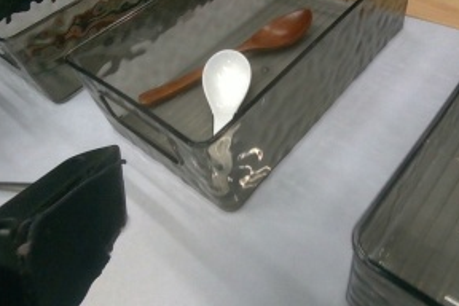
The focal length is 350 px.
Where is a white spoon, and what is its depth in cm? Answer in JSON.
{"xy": [227, 74], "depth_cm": 29.6}
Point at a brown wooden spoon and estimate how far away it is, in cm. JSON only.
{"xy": [284, 31], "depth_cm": 32.4}
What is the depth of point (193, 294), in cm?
20.3
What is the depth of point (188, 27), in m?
0.326
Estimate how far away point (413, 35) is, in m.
0.324
